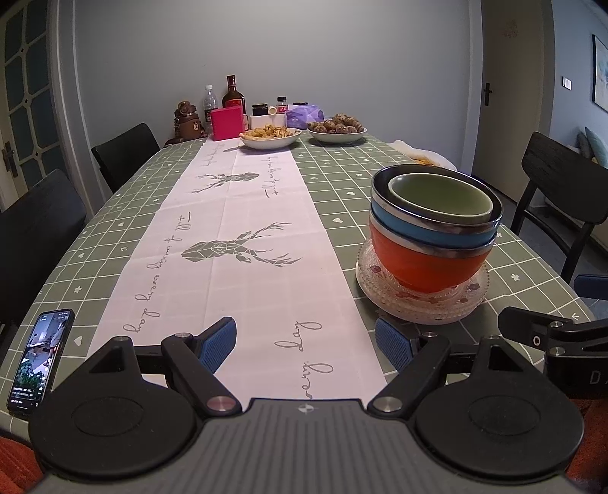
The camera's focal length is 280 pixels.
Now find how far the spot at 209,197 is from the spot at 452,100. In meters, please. 1.48 m
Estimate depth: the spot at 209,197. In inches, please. 21 in
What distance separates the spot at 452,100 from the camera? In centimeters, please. 128 cm
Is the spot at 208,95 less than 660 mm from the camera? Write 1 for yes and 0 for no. 0
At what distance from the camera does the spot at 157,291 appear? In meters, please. 0.32 m
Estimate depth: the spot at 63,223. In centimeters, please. 51 cm
